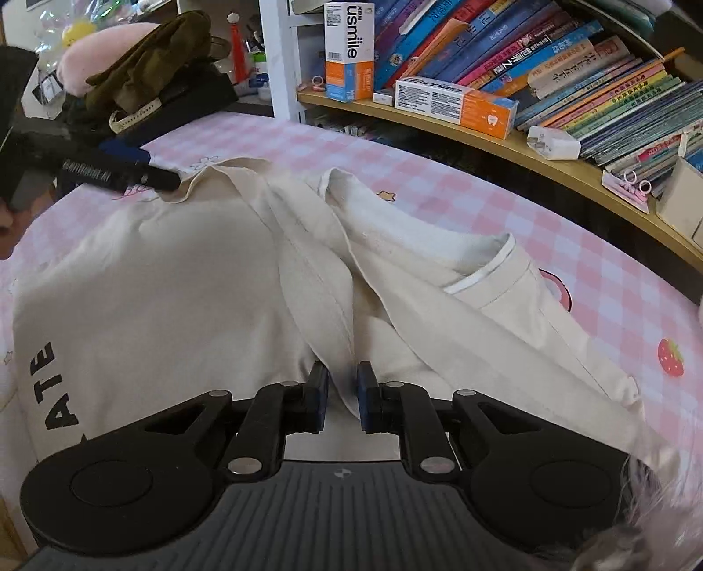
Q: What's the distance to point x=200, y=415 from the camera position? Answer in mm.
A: 73 millimetres
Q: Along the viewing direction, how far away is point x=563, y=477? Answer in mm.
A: 46 millimetres
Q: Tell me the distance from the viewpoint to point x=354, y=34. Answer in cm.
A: 31.5 centimetres
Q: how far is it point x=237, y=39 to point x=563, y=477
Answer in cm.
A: 65.2 centimetres
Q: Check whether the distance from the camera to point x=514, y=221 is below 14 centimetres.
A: no
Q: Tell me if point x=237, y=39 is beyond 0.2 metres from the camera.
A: yes
